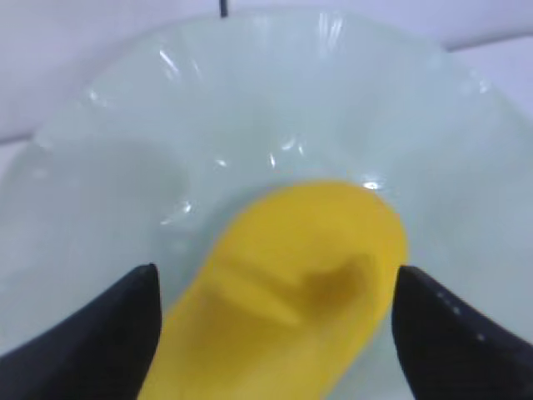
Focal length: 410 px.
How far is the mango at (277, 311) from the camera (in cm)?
13.9
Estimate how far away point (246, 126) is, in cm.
18.7
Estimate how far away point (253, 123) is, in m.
0.187
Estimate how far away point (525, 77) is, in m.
0.232
